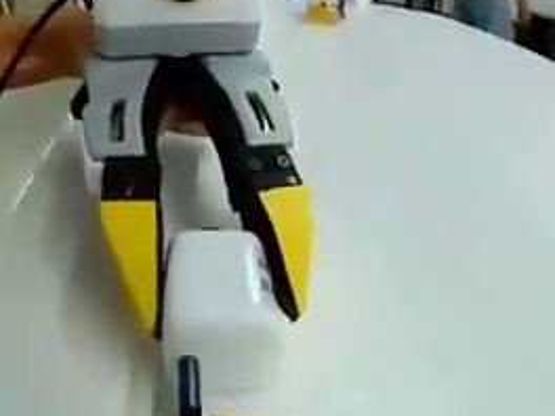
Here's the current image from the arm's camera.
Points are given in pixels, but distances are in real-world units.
How far are pixel (263, 375) and pixel (49, 354) from each other? A rough figure will do.
Answer: Roughly 8 centimeters in a straight line.
Check whether the distance from the camera to pixel (108, 358) exceeds 20 centimeters.
Answer: nope
Is pixel (93, 328) located more distant from the camera compared to pixel (225, 59)?
Answer: nope
How far from the camera would you say pixel (230, 303) is? A rough figure will do.
Answer: The camera is 14 centimeters from pixel (230, 303).
How far does pixel (263, 375) lie from the point of view of this shot? A rough figure will do.
Answer: Somewhere near 14 centimeters.
What's the z-distance of pixel (49, 354) from the camera? A rough figure will do.
Answer: 14 centimeters from the camera.
Pixel (434, 377) — depth? A rough figure will do.
Answer: Looks like 16 centimeters.
